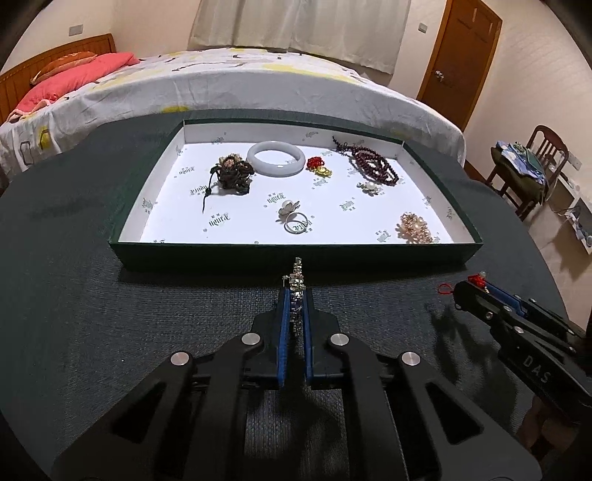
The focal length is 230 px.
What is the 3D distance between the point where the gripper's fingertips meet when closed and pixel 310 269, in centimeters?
3.4

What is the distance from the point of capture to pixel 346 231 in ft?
0.660

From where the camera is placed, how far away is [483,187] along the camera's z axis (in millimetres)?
378

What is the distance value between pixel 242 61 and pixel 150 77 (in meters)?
0.335

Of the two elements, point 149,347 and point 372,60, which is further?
point 372,60

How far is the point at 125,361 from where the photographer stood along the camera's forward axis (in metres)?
0.098

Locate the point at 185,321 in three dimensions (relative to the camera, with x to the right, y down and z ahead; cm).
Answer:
(-7.1, 5.3, 12.7)

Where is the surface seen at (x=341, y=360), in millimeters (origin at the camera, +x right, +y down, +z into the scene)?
(15, 40, 66)

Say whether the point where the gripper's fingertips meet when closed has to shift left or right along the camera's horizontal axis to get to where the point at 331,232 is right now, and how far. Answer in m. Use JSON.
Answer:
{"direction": "right", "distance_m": 0.031}

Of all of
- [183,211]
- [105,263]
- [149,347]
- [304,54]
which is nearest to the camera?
[149,347]

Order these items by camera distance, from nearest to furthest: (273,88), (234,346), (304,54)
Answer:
(234,346) < (273,88) < (304,54)

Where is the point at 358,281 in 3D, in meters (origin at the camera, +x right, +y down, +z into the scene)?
(0.048, 0.033, 0.169)

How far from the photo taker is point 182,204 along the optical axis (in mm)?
190

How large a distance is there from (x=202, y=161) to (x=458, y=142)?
2.355 feet

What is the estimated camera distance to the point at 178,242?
0.535 feet

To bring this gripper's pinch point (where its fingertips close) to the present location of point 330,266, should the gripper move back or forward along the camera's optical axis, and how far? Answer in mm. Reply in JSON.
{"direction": "forward", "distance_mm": 30}

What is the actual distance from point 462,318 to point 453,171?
15.31 inches

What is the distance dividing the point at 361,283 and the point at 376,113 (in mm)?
490

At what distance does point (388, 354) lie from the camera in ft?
0.437

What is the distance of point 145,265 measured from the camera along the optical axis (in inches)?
5.21

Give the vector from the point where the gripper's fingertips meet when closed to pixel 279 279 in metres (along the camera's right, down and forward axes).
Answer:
(-0.012, -0.006, 0.028)

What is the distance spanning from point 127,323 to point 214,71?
53.1 cm

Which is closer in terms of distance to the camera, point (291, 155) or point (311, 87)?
point (291, 155)

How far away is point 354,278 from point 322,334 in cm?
10.0

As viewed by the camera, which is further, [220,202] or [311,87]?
[311,87]

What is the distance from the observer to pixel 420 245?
0.510 feet

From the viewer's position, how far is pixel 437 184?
9.82 inches
